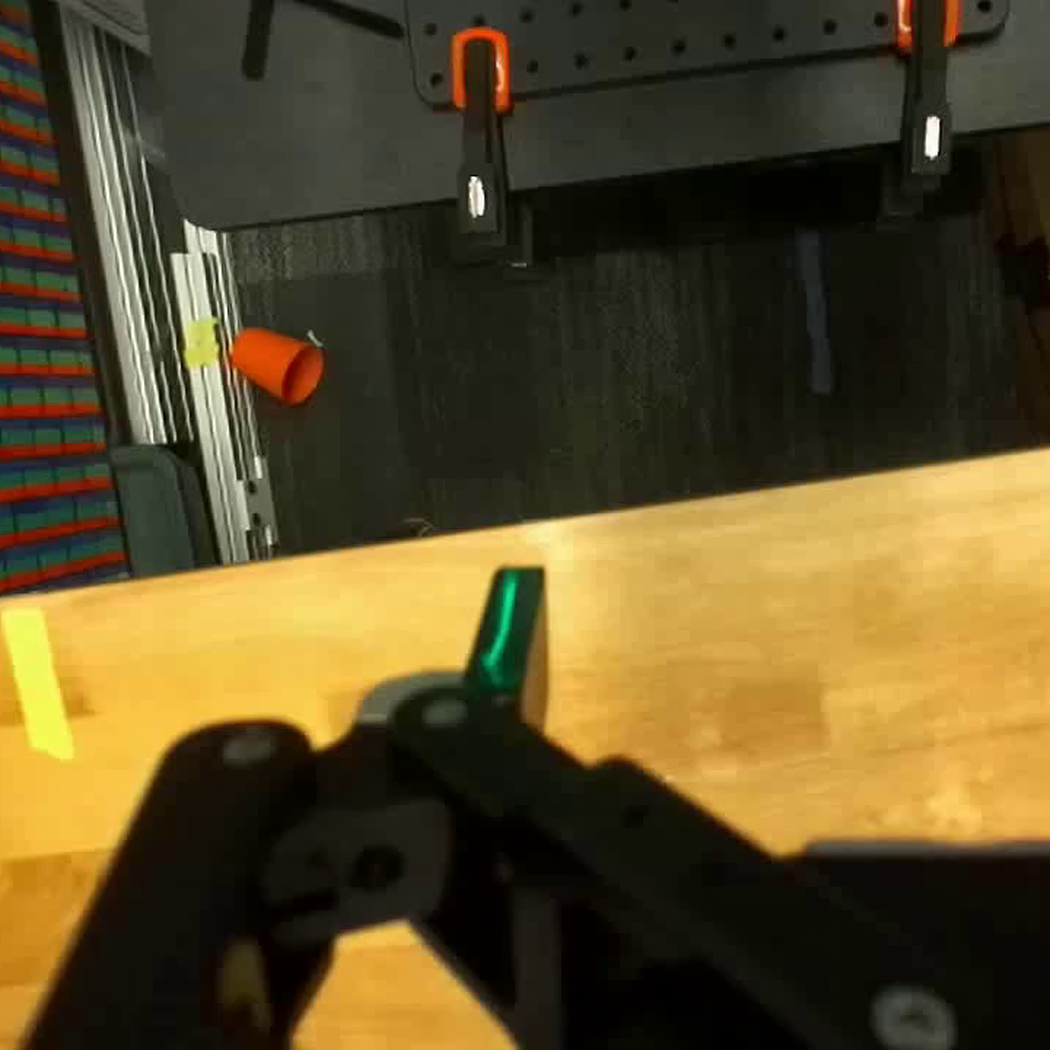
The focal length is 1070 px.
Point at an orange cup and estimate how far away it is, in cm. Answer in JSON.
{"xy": [277, 365], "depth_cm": 125.9}
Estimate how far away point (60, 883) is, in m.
0.616
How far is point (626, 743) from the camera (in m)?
0.577
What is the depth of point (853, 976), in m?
0.071
